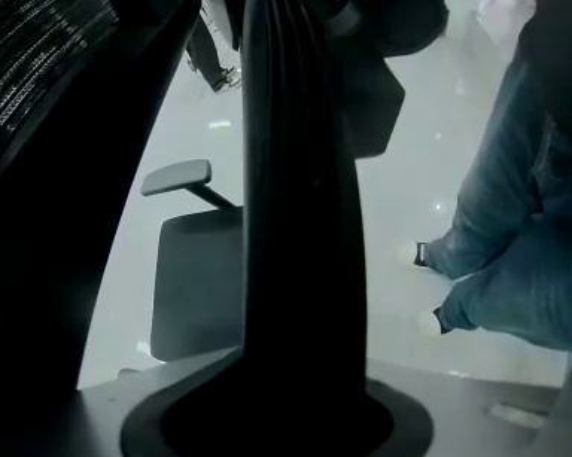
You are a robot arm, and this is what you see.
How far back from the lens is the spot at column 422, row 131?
~1.21 meters

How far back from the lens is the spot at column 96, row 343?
~1.17 meters

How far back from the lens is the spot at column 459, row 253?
~0.70 meters

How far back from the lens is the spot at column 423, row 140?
~1.18 meters

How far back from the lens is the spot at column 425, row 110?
~1.26 meters

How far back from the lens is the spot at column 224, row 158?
~1.46 meters

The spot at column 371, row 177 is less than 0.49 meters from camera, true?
no

